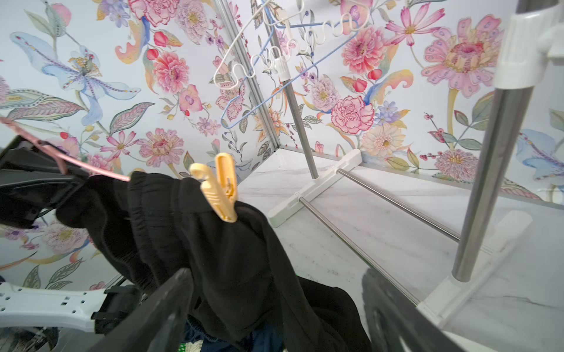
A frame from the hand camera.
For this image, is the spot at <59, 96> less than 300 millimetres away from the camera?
No
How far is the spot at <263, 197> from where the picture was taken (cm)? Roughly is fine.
76 centimetres
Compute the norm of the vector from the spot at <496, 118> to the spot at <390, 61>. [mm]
386 millimetres
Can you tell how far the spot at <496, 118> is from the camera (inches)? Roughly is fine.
7 inches
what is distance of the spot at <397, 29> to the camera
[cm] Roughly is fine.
45 centimetres
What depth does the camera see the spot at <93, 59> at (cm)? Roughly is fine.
58 centimetres
